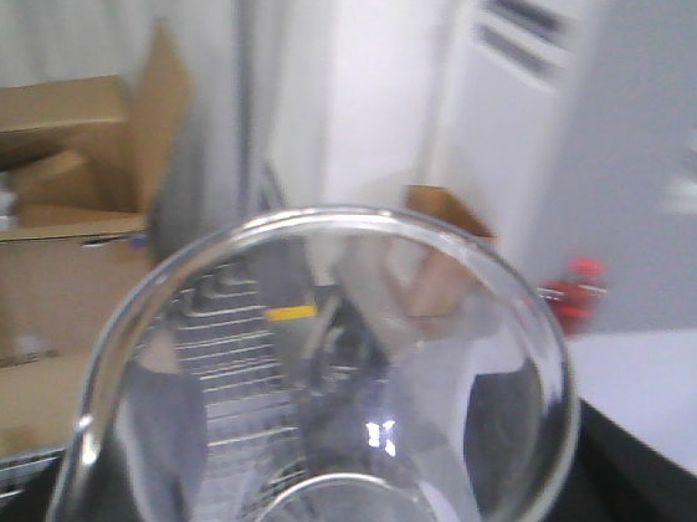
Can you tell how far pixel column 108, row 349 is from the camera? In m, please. Around 0.097 m.
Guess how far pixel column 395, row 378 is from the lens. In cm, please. Around 12.0 cm.
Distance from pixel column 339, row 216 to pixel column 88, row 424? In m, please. Around 0.053 m.
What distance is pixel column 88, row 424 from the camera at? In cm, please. Around 9.0 cm.
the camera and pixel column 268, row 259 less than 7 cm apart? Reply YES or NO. NO.
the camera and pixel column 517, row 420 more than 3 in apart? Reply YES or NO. YES.
